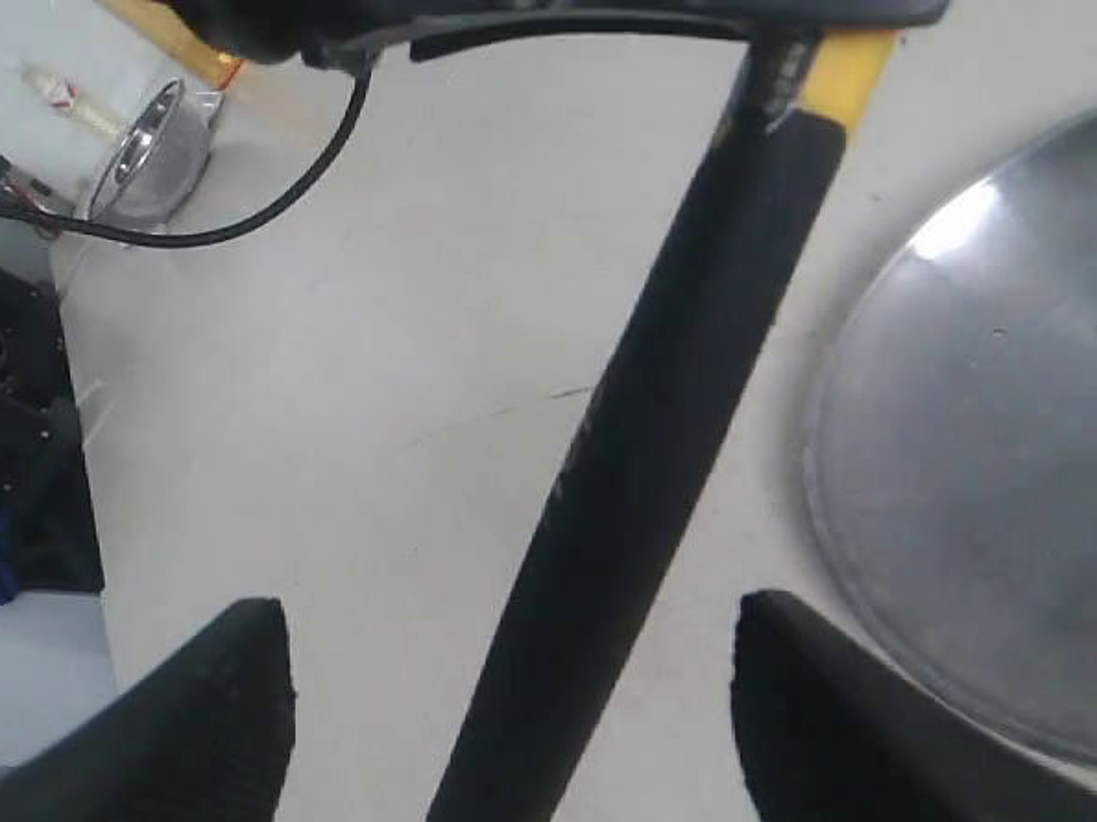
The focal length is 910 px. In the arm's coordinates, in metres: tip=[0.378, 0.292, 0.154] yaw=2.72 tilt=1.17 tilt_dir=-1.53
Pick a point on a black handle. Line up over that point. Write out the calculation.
Black handle: pixel (654, 501)
Going straight down, the gripper lands at: (566, 679)
Offset right in the image ≈ 0.020 m
Offset up in the image ≈ 0.019 m
Image right, in the arm's axes = (cos(yaw), sin(yaw)) = (cos(2.72), sin(2.72)) = (-0.912, 0.409)
Image up, in the arm's axes = (-sin(yaw), cos(yaw)) = (-0.409, -0.912)
Move = offset right × image right + offset up × image up = 0.020 × (-0.912, 0.409) + 0.019 × (-0.409, -0.912) = (-0.026, -0.009) m
Target = tip + move = (0.378, 0.292) + (-0.026, -0.009) = (0.352, 0.283) m
Distance to move = √((-0.026)² + (-0.009)²) = 0.028 m
Already lined up (within 0.02 m)? 0.028 ≥ 0.02, so no
